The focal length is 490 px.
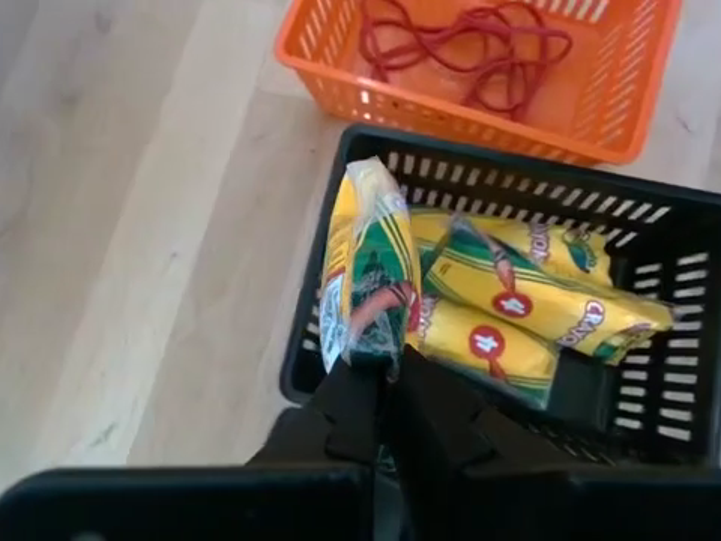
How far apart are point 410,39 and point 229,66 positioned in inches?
3.94

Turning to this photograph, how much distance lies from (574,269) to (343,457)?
176 mm

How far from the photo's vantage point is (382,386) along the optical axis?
0.087 m

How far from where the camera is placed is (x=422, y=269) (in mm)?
202

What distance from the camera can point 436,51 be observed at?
26.1 cm

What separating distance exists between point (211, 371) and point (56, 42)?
8.29 inches

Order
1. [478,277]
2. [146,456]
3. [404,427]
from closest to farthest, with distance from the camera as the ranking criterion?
1. [404,427]
2. [478,277]
3. [146,456]

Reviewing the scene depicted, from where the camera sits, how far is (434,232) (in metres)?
0.206

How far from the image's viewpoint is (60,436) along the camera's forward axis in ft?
0.735

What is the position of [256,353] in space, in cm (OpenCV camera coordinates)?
(-5.1, 4.0, 23.3)

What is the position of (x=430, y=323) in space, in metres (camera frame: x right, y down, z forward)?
(0.029, 0.022, 0.207)

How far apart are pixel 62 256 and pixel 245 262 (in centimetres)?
9.7

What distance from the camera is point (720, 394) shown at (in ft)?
0.580

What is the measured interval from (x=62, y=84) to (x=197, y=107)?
8.1 centimetres

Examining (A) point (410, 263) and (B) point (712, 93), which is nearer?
(A) point (410, 263)

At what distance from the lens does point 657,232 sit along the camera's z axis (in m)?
0.214

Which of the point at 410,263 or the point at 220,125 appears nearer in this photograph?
the point at 410,263

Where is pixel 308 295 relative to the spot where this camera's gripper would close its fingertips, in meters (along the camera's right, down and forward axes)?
(-0.024, -0.011, 0.076)

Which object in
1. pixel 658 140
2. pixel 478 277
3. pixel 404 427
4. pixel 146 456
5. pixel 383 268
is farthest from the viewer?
pixel 658 140

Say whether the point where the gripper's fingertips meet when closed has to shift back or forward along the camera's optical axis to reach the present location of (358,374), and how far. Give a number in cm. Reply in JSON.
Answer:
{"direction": "back", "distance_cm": 2.3}

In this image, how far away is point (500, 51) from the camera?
26.2 centimetres

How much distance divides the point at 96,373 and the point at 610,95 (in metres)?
0.274

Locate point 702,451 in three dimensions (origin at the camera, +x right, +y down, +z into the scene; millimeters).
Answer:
(119, 63, 175)

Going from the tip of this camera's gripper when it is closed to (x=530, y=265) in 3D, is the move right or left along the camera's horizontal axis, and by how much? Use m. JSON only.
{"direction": "right", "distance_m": 0.062}

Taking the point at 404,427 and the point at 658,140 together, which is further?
the point at 658,140

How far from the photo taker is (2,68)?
0.265 m

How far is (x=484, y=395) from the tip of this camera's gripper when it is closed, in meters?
0.122
